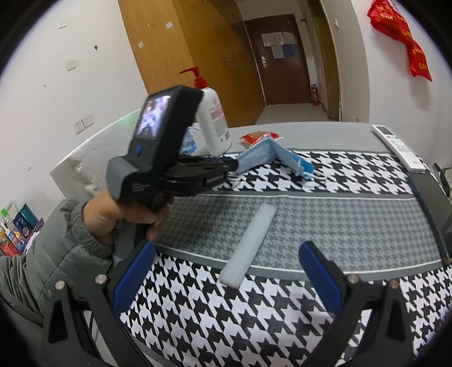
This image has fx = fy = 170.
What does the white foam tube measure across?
0.021 metres

